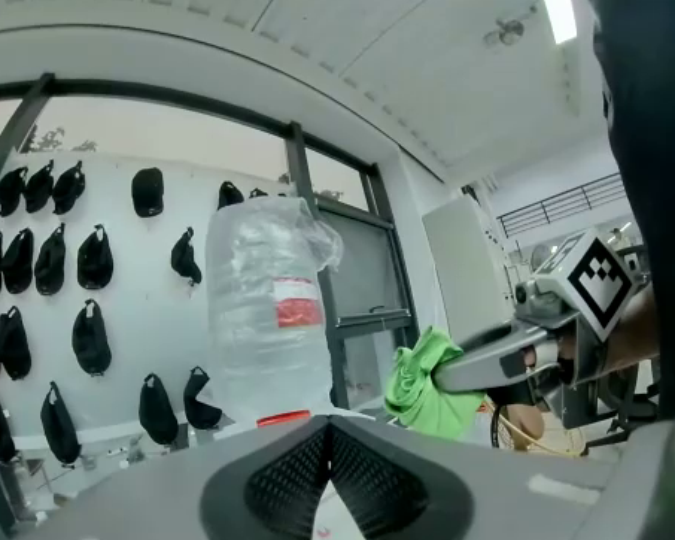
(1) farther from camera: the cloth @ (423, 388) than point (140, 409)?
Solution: no
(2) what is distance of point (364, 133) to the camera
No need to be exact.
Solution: About 182 cm from the camera.
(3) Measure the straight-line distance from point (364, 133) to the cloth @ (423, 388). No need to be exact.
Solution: Roughly 209 cm in a straight line.
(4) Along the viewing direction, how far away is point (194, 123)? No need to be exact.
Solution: 113 cm.
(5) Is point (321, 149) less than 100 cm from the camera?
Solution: no
